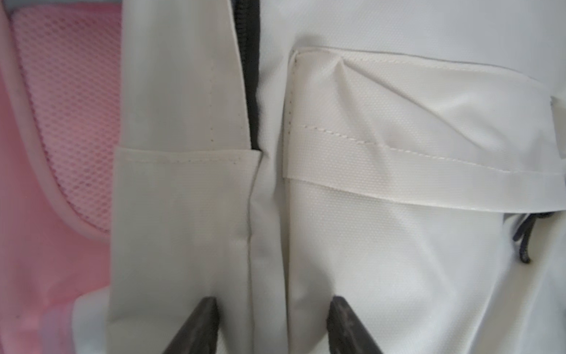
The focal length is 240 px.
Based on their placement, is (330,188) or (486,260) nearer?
(330,188)

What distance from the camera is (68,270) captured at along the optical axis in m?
0.09

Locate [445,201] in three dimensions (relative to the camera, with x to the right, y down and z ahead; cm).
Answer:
(7.0, 1.0, 10.9)

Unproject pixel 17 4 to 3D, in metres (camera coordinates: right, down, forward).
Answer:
(-0.084, -0.051, 0.073)

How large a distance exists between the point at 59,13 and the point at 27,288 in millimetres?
90

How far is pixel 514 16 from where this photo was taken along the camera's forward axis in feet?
0.43

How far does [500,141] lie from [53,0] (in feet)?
0.63

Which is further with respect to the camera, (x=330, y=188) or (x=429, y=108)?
(x=429, y=108)

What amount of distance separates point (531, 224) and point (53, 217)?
0.22 meters

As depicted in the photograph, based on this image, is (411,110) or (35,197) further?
(411,110)

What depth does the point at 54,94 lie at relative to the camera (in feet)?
0.26

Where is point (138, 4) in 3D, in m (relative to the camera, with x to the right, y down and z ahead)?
(-0.046, -0.052, 0.075)

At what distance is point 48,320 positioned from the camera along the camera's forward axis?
0.09 metres

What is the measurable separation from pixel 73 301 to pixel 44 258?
0.02 metres

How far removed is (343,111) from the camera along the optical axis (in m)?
0.10

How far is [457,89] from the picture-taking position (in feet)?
0.39

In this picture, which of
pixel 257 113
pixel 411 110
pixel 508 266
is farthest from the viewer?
pixel 508 266

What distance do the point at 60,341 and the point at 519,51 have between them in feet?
0.79

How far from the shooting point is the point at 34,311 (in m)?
0.08

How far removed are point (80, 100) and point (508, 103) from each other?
19.2 cm

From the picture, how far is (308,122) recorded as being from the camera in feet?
0.30

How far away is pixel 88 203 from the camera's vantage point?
0.09 m

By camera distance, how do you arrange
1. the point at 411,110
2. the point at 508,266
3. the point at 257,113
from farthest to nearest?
the point at 508,266, the point at 411,110, the point at 257,113
